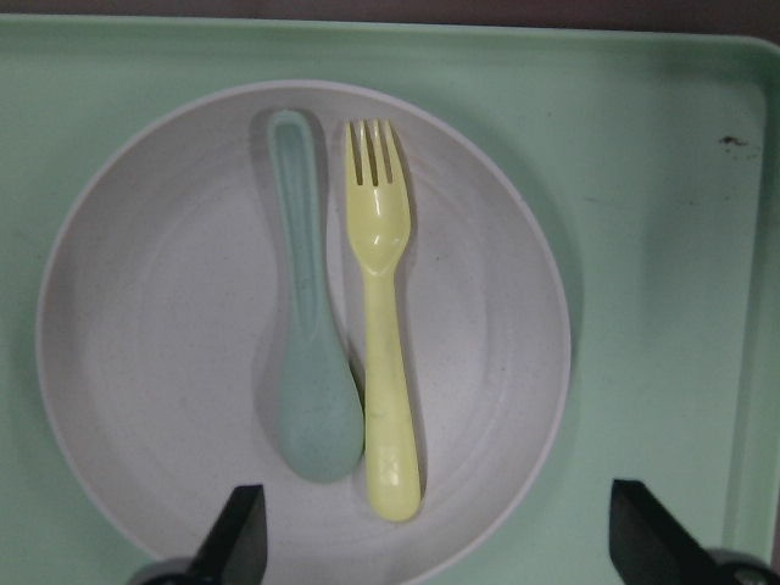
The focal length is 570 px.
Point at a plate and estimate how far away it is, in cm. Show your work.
Location: (163, 301)
Endpoints: (37, 332), (568, 332)
Span in pixels = 568 - 37 = 531 px
Actual span ~ 19.7 cm
Depth = focal length * actual span / span in pixels = 570 * 19.7 / 531 = 21.1 cm
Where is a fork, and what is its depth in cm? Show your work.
Location: (378, 200)
Endpoints: (374, 120), (390, 520)
Span in pixels = sqrt((390 - 374)**2 + (520 - 120)**2) = 400 px
Actual span ~ 16.1 cm
Depth = focal length * actual span / span in pixels = 570 * 16.1 / 400 = 22.9 cm
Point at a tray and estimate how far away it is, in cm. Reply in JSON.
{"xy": [635, 140], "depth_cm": 22.9}
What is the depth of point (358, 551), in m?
0.245
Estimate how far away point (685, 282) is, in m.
0.236
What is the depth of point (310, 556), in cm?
24.5
